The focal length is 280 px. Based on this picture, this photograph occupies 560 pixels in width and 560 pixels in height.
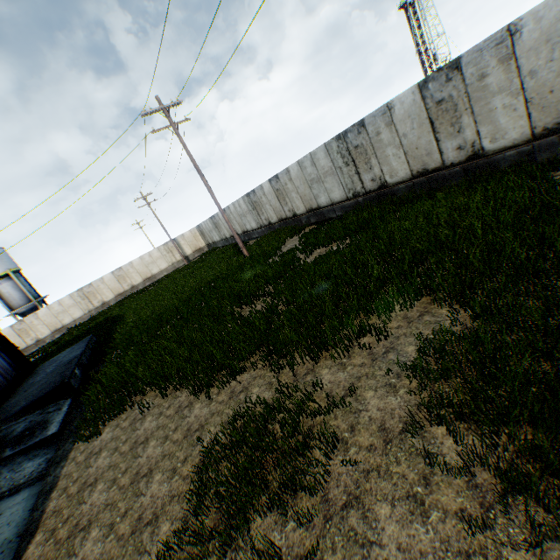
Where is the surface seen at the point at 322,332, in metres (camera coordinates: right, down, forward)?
(0.78, 0.96, 5.18)

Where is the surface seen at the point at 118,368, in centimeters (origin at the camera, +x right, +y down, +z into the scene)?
(-543, 299, 942)

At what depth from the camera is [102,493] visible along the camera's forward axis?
4.75 m

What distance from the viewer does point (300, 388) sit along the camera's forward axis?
4406 mm

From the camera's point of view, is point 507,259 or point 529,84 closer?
point 507,259

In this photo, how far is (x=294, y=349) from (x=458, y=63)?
934 cm

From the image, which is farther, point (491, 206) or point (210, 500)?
point (491, 206)

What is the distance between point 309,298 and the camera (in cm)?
733

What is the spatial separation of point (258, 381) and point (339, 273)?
157 inches

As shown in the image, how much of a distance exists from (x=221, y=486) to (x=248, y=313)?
568 cm

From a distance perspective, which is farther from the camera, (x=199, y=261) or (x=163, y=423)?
(x=199, y=261)

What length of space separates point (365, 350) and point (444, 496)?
238cm

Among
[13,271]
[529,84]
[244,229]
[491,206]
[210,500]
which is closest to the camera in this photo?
[210,500]

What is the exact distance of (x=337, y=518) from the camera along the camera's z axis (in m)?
2.75

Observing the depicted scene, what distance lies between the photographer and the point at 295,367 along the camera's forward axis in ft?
17.3

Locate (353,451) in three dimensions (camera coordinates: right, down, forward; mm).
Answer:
(864, 2010, 3273)

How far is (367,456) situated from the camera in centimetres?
315

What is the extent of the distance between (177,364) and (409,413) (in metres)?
5.96

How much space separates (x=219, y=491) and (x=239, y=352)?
3239 mm

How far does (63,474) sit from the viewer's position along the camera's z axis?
5.90 metres

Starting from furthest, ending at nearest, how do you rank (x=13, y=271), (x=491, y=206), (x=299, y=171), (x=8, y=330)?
(x=13, y=271) > (x=8, y=330) > (x=299, y=171) > (x=491, y=206)

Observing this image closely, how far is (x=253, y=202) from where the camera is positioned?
22.1 m

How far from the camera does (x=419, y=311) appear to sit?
4.97m
